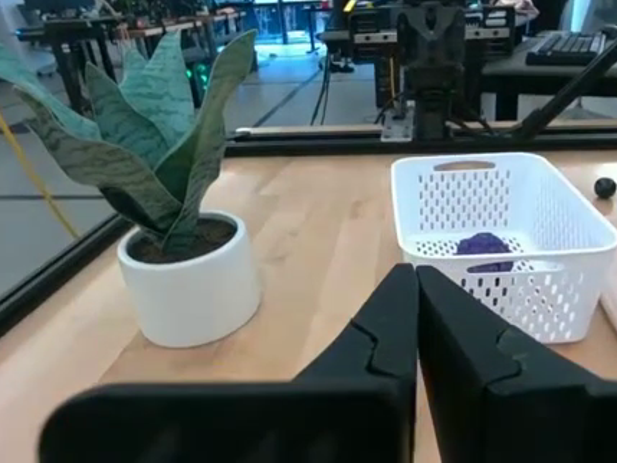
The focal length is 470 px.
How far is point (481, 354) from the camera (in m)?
0.066
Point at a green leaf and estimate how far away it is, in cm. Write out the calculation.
Position in the image: (130, 131)
Edges: (101, 133), (129, 107)
Size in the image = √((129 − 101)² + (133 − 107)²) = 38 px
True size ≈ 2.7 cm
Depth = focal length × true size / size in the image = 470 × 2.7 / 38 = 33.4 cm
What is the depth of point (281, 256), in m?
0.474
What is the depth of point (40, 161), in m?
3.324
